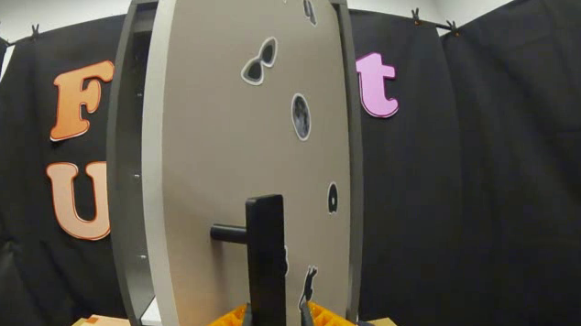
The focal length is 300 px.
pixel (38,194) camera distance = 30.3 inches.
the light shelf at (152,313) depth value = 15.7 inches.
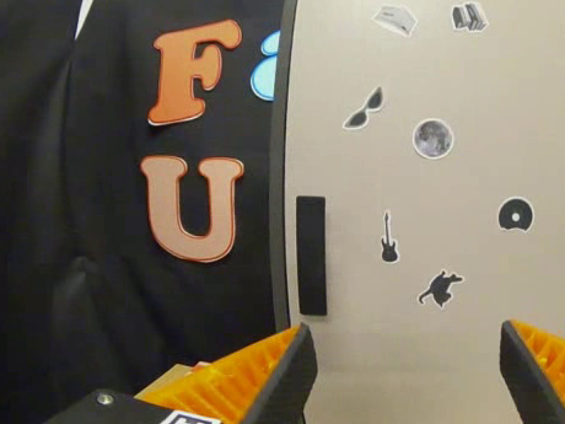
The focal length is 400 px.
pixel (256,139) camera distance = 38.5 inches.
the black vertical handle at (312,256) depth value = 16.5 inches.
